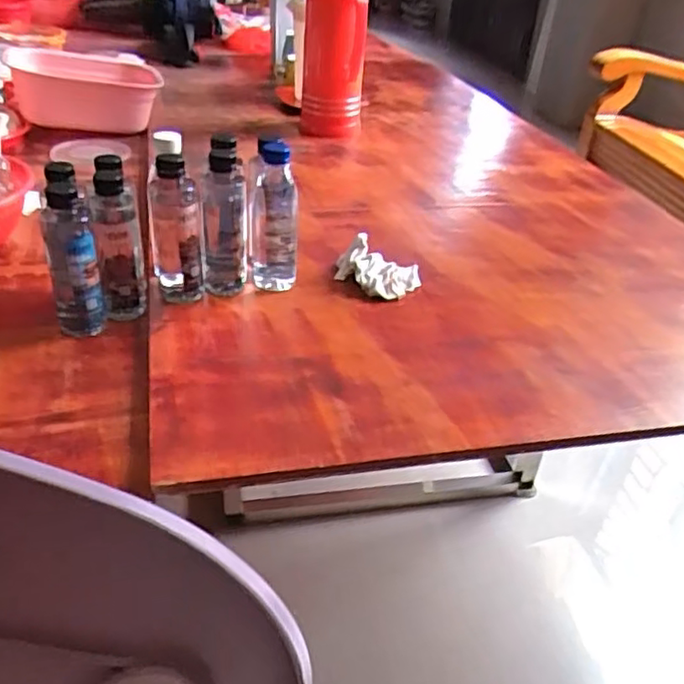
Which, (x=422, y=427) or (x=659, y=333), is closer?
(x=422, y=427)

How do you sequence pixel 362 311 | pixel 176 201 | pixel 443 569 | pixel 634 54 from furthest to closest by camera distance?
pixel 634 54 > pixel 443 569 > pixel 362 311 > pixel 176 201

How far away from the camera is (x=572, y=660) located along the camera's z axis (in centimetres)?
103.1

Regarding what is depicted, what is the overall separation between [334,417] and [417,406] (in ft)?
0.29

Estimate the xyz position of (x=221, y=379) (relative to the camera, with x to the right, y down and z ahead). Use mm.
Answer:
(-129, 40, 704)

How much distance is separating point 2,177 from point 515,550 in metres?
1.05

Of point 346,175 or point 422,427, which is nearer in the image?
point 422,427

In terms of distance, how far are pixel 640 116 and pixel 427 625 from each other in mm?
2261

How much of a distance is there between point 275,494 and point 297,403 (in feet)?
1.85

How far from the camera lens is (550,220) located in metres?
1.13

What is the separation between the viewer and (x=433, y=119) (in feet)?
5.32

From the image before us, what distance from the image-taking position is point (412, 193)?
1.18 meters

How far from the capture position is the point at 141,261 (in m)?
0.91

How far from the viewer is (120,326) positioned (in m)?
0.81

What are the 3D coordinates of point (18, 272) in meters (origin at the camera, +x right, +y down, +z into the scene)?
(-0.444, -0.096, 0.904)

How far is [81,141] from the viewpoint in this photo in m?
1.35

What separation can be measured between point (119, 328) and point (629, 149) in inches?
91.23

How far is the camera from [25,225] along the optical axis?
105.3 cm

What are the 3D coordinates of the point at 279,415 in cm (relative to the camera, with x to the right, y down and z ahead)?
(-6.3, 7.4, 66.1)

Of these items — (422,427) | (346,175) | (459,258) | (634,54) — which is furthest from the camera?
(634,54)

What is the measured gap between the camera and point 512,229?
3.529 feet

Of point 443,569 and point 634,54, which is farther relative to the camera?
point 634,54

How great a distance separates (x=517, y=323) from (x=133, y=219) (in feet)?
1.62
